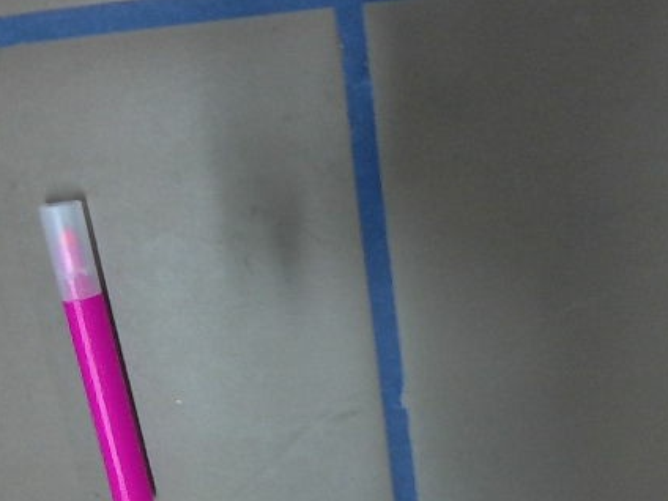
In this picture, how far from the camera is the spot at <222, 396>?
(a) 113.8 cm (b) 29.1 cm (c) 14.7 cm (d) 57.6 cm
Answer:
b
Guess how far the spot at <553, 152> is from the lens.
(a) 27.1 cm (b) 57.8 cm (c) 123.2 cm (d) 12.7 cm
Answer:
a
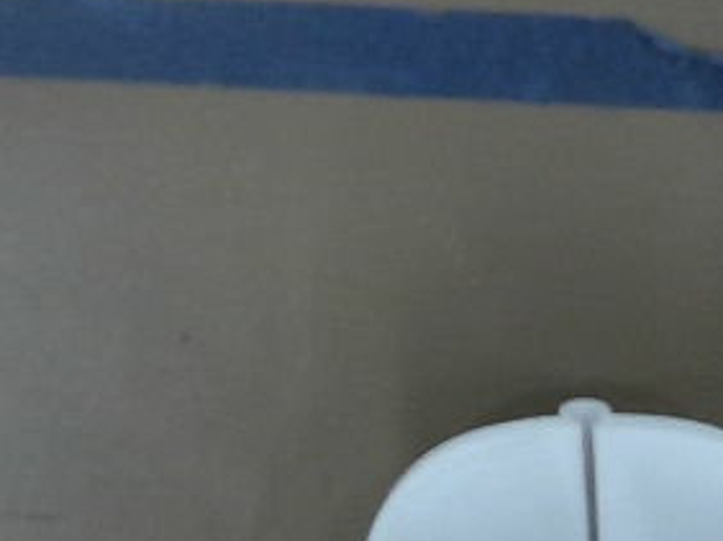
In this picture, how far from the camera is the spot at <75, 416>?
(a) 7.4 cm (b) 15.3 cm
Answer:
b
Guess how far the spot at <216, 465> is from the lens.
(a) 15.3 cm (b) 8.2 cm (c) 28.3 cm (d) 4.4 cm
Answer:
a
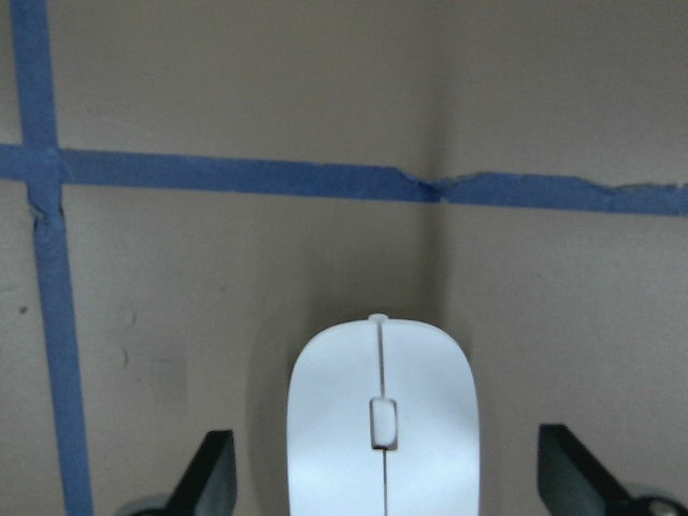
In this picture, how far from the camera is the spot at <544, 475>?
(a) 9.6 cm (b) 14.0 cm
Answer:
b
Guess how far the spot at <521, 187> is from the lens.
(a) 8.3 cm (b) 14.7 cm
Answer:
b
